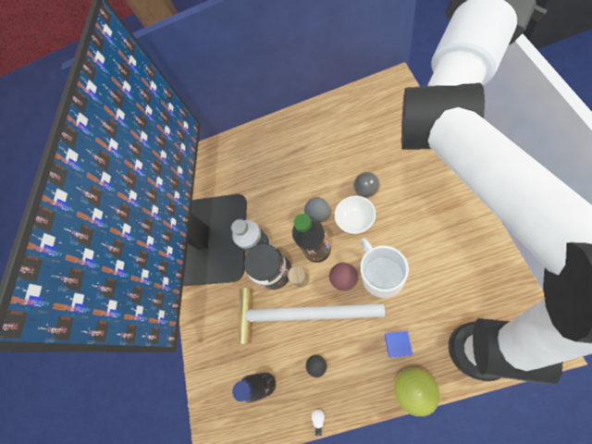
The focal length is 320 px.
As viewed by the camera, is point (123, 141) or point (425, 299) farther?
point (425, 299)

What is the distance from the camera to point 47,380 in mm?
1522

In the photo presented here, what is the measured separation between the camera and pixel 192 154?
2.351 feet

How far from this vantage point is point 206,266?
0.742m

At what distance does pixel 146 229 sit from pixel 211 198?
0.287 m

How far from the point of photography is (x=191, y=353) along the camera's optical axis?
685 millimetres

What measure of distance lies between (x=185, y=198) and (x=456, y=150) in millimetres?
518

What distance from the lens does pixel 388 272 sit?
0.653m

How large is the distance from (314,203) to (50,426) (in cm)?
165.7

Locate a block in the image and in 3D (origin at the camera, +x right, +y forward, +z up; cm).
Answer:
[398, 344], at (17.7, 55.7, -21.2)

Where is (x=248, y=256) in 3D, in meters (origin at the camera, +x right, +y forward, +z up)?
(-0.094, 0.636, -0.068)

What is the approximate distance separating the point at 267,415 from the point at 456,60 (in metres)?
0.644

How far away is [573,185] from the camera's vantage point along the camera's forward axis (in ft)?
2.147

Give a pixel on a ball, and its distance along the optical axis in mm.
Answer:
(315,365), 585 mm

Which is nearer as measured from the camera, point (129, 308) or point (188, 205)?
point (129, 308)

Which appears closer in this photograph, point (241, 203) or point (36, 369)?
point (241, 203)

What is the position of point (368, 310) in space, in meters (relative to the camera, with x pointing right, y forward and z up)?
(0.138, 0.614, -0.168)

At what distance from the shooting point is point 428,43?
1760mm

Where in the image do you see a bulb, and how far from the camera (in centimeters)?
(317,422), 56.9 centimeters

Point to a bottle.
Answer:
(248, 234)

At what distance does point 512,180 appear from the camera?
0.278 metres
